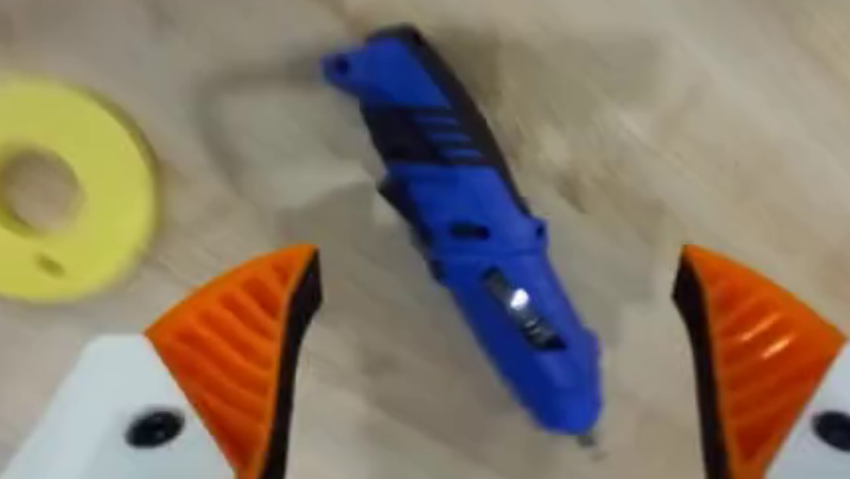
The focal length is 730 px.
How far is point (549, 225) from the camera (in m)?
0.356
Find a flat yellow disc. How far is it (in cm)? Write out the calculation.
Location: (30, 187)
Endpoints: (30, 78), (30, 299)
Size in the image = 299 - 78 = 221 px
Physical size ≈ 8.9 cm
Distance = focal length · physical size / size in the image = 730 · 8.9 / 221 = 29.4 cm
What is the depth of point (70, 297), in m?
0.315
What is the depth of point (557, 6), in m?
0.331
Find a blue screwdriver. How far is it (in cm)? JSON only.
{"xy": [471, 237], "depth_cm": 30.9}
